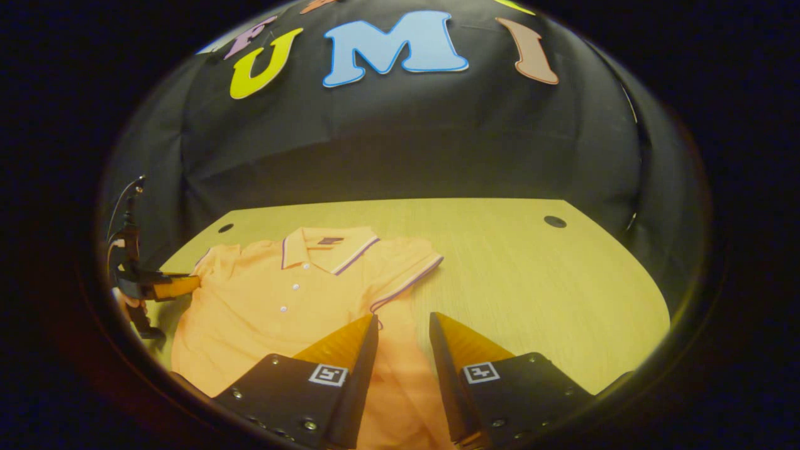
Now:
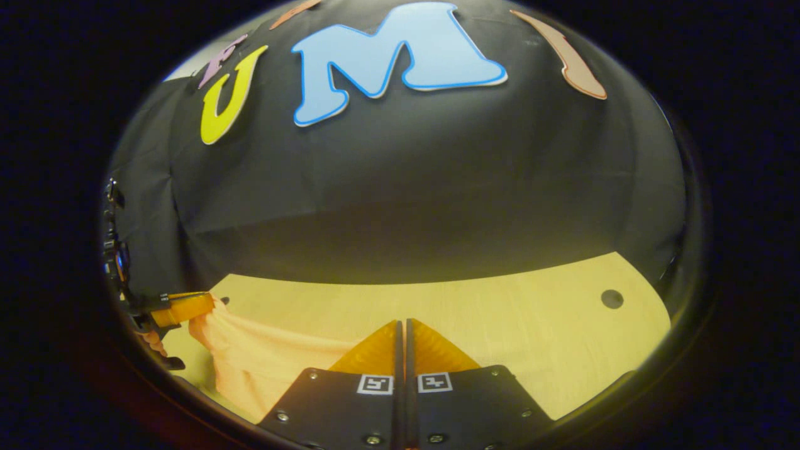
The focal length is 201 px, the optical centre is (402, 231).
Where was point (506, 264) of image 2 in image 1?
[463, 189]
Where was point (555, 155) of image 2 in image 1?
[500, 116]
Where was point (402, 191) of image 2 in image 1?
[392, 130]
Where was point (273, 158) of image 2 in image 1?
[300, 106]
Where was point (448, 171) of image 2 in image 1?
[423, 119]
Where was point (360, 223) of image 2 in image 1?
[360, 151]
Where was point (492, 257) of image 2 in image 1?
[452, 181]
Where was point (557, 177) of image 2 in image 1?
[501, 130]
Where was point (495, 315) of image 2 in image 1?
[453, 215]
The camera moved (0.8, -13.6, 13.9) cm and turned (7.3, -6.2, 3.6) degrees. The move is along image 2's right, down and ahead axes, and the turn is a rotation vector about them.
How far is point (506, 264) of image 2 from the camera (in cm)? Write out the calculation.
Same point in image 1: (463, 189)
Lens distortion: too large to triangulate
Depth ~ 32.4 cm
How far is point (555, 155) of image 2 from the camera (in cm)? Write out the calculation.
Same point in image 1: (500, 116)
Lens distortion: too large to triangulate
Depth ~ 22.4 cm
